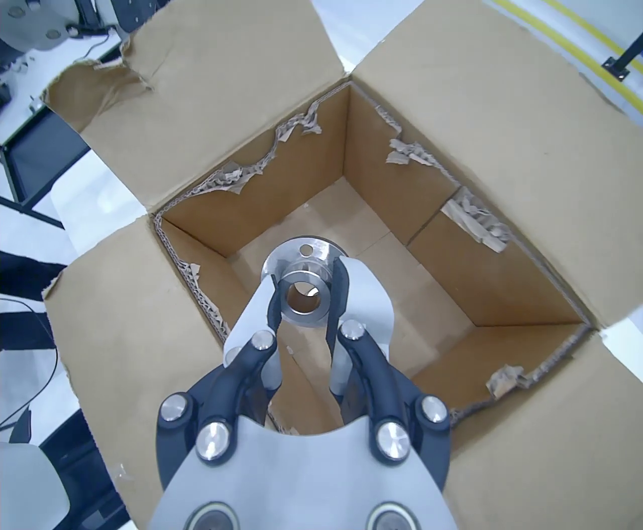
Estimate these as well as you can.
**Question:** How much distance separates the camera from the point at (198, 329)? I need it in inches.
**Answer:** 7.3 inches.

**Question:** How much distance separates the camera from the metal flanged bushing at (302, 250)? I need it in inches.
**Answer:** 5.2 inches.

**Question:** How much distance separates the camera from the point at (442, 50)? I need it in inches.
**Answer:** 8.4 inches.

